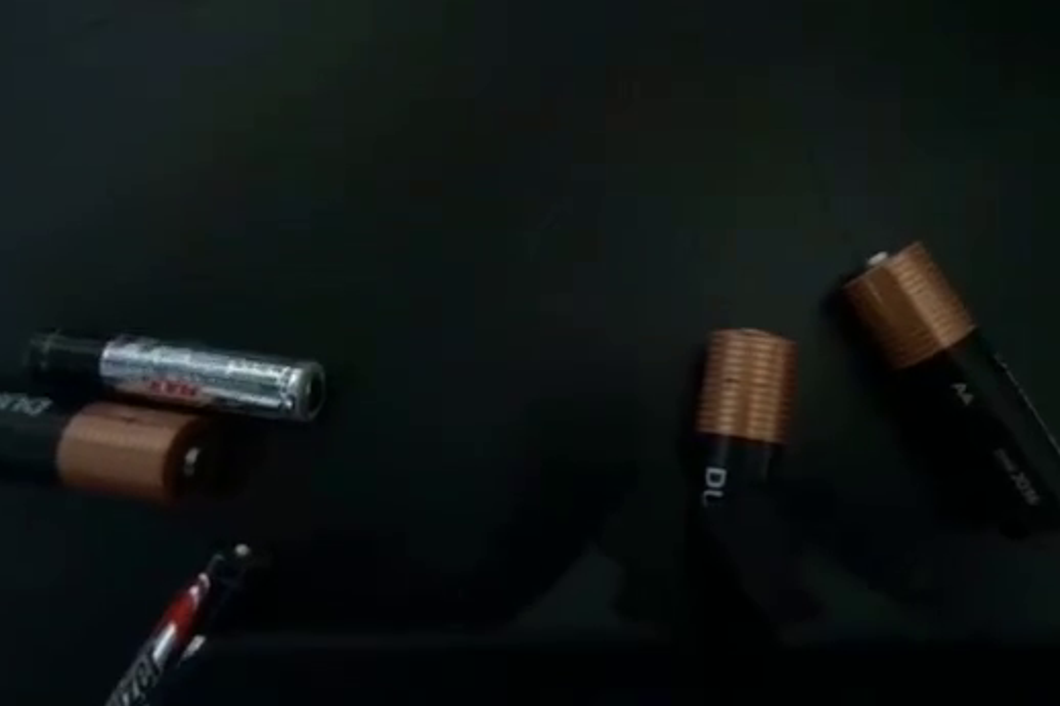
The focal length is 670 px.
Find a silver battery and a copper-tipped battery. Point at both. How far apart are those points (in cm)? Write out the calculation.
Silver battery: at (170, 371), depth ≈ 9.8 cm
Copper-tipped battery: at (111, 449), depth ≈ 9.7 cm
Offset in the image plane ≈ 1.4 cm
Depth offset = 9.8 - 9.7 = 0.1 cm
Straight-line distance = √(offset in the image plane² + depth offset²) = √(1.4² + 0.1²) = 1.4 cm
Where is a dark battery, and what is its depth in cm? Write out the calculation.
Pixel: (989, 443)
Opposite edges: (866, 264), (1049, 530)
Size in the image = √((1049 - 866)² + (530 - 264)²) = 323 px
True size ≈ 4.8 cm
Depth = focal length × true size / size in the image = 670 × 4.8 / 323 = 10.0 cm
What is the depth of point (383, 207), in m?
0.10
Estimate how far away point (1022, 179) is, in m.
0.10
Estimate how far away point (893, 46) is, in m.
0.11
